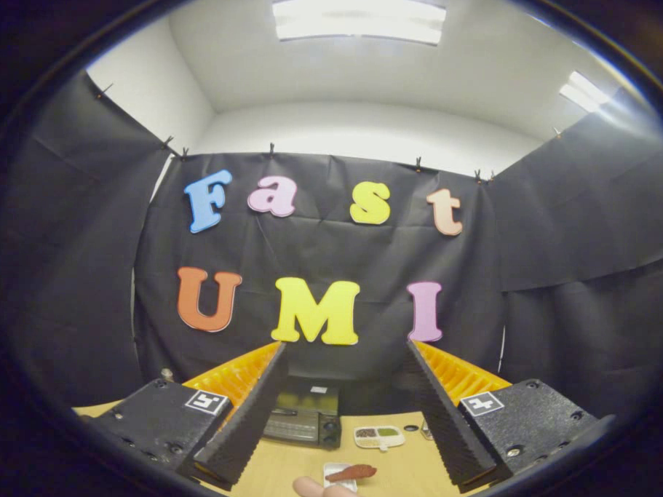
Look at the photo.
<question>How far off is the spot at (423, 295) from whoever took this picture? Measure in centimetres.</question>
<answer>90 centimetres</answer>
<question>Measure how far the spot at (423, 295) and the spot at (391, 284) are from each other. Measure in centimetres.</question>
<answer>15 centimetres</answer>
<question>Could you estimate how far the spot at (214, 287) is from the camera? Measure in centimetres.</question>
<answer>91 centimetres</answer>
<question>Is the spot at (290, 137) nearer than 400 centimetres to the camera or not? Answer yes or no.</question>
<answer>Yes</answer>
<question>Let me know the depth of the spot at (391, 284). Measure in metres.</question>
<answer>0.92 metres</answer>
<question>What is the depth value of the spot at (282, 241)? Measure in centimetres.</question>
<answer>98 centimetres</answer>
